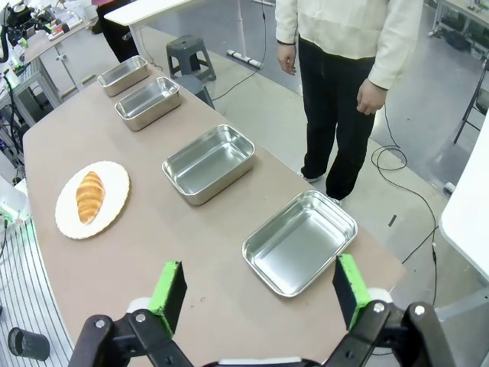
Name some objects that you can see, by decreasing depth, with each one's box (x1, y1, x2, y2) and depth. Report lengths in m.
gray plastic stool: [167, 35, 216, 80], 2.057 m
gray plastic stool: [176, 75, 215, 109], 1.644 m
rectangular metal tray: [97, 56, 149, 97], 0.947 m
rectangular metal tray: [115, 77, 181, 131], 0.801 m
white plate: [55, 161, 130, 239], 0.635 m
rectangular metal tray: [162, 125, 254, 206], 0.631 m
croissant: [76, 171, 105, 224], 0.574 m
rectangular metal tray: [242, 190, 358, 297], 0.494 m

